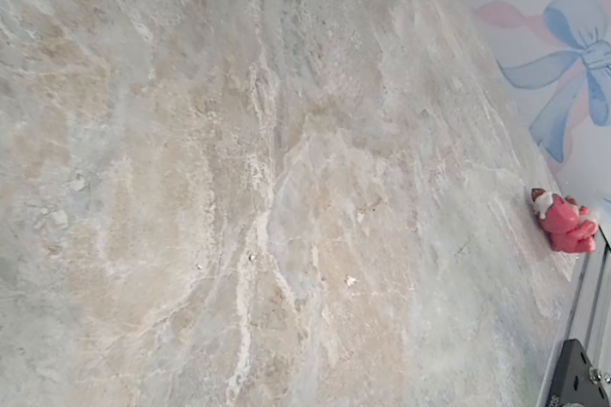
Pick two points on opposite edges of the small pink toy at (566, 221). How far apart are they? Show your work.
True size ≈ 6.5 cm
Opposite edges: (547, 189), (584, 253)
Apparent size = sqrt((584 - 547)^2 + (253 - 189)^2) = 74 px
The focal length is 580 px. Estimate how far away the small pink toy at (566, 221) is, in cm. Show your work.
Depth = focal length * true size / apparent size = 580 * 6.5 / 74 = 50.9 cm
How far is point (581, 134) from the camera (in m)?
0.631
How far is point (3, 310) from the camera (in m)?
0.197
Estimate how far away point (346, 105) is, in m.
0.379
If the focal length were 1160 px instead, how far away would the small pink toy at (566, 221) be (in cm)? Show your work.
Depth = focal length * true size / apparent size = 1160 * 6.5 / 74 = 101.9 cm
